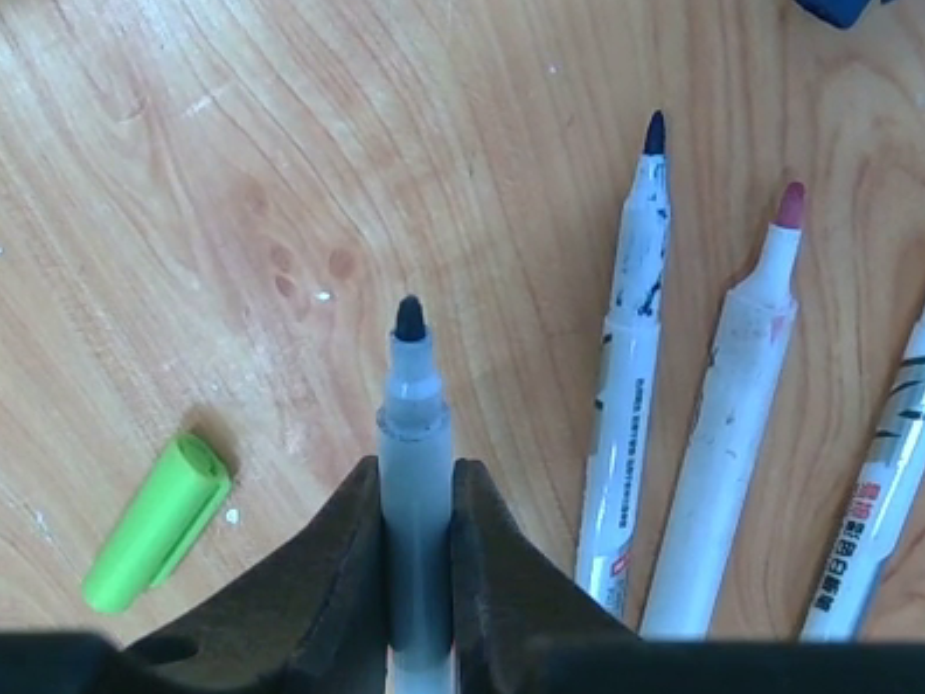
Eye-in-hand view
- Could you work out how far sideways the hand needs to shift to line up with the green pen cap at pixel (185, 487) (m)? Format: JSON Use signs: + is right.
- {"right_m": -0.05}
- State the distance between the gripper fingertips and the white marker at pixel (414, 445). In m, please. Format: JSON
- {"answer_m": 0.04}
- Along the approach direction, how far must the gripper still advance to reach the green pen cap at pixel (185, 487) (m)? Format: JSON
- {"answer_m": 0.01}
